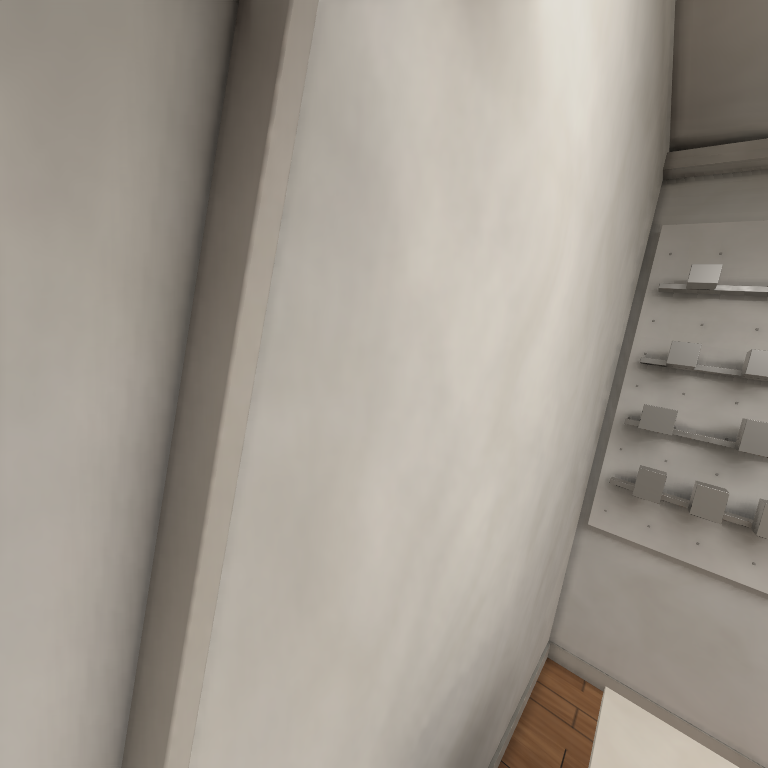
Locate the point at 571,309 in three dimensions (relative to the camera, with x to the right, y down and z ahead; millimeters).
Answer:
(459, -182, 898)

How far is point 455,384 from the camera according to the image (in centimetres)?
48.5

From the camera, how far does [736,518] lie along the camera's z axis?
1511 mm

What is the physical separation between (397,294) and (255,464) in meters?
0.197

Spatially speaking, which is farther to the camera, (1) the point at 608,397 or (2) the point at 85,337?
(1) the point at 608,397

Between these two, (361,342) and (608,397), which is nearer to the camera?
(361,342)

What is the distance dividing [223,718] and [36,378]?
29.3 cm

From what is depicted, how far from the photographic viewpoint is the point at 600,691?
185.1 centimetres

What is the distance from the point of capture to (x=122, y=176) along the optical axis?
170mm

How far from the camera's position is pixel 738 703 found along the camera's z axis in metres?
1.570

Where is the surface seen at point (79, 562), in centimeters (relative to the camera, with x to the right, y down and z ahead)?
(-15.6, 9.2, 18.8)

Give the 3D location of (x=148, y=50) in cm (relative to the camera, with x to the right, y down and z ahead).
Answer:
(-10.8, -15.3, 16.8)

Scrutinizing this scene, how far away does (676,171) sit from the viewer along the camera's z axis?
5.719 ft

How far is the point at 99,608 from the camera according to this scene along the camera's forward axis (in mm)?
200

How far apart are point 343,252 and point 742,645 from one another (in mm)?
2368

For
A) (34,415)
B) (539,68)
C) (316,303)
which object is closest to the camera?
(34,415)

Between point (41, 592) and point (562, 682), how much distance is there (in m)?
2.444

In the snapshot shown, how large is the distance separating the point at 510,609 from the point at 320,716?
84.1 centimetres

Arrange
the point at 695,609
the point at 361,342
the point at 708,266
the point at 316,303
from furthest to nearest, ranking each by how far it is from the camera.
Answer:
the point at 695,609, the point at 708,266, the point at 361,342, the point at 316,303

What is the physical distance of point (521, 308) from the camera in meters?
0.622

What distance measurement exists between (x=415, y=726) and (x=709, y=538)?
1683 mm

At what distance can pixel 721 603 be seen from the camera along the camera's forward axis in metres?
1.618

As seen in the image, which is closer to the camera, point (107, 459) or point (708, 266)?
point (107, 459)
